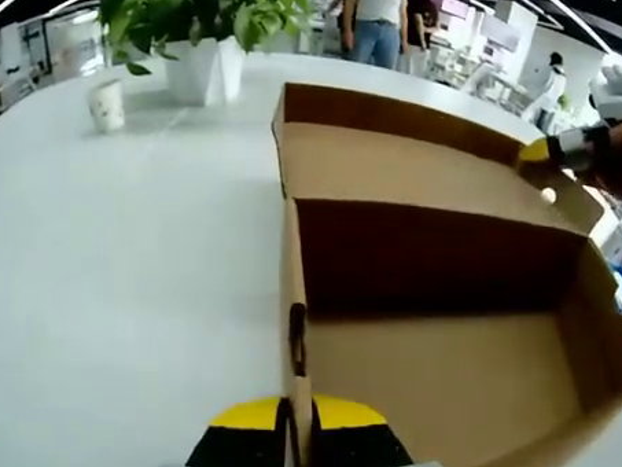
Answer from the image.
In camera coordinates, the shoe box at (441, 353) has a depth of seventeen centimetres.
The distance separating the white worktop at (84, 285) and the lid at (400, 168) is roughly twenty-seven centimetres.
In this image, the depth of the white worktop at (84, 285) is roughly nineteen centimetres.
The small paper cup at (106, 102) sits thirty-five centimetres from the camera.
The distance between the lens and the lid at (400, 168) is twenty-one centimetres.
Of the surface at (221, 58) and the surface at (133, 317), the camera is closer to the surface at (133, 317).
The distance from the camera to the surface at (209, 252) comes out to twenty-three centimetres.
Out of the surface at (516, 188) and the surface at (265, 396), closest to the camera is the surface at (265, 396).
